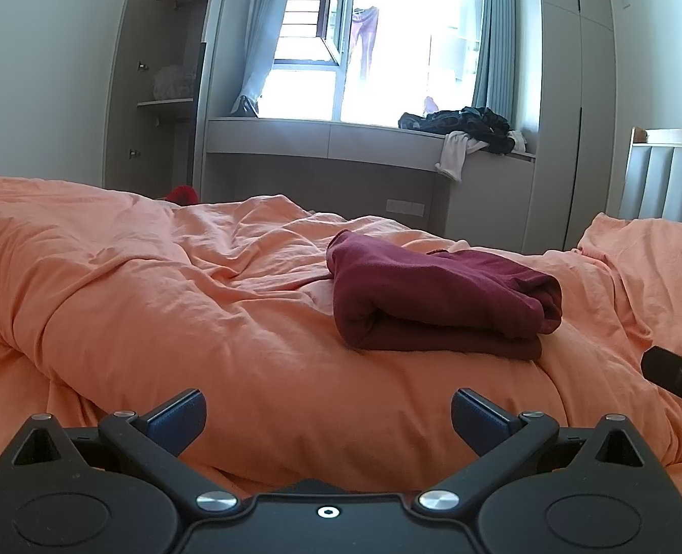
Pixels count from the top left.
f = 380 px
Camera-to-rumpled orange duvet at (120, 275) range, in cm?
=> Roughly 35 centimetres from the viewpoint.
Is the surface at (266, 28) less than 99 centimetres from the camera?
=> No
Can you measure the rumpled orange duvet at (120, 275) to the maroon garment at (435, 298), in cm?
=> My estimate is 31 centimetres.
